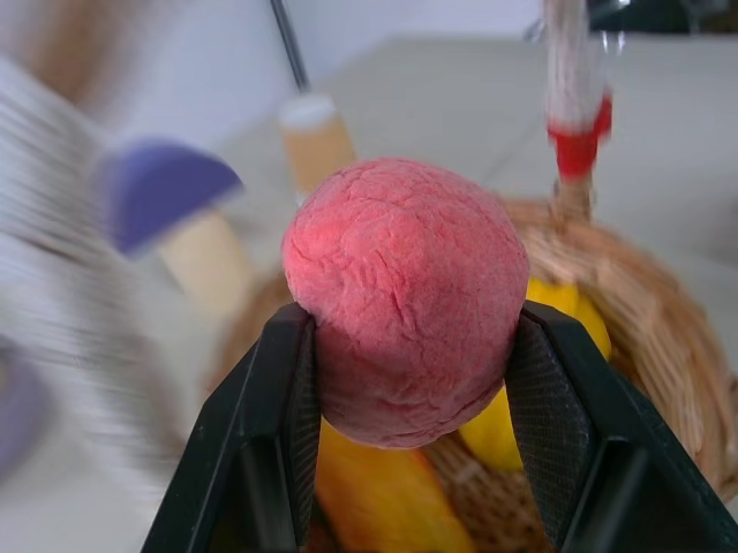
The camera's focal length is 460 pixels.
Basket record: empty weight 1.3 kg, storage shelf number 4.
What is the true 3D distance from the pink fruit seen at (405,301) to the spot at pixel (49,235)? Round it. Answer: I get 8 centimeters.
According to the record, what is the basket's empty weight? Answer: 1.3 kg
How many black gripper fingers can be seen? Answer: Two fingers.
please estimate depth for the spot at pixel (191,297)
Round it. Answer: About 38 centimeters from the camera.
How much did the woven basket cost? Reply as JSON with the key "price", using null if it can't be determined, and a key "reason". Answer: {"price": null, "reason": "The photo can't show what the basket cost."}
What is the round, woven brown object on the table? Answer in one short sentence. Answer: It is a wicker basket.
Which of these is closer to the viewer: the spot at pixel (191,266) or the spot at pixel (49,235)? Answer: Closer: the spot at pixel (49,235)
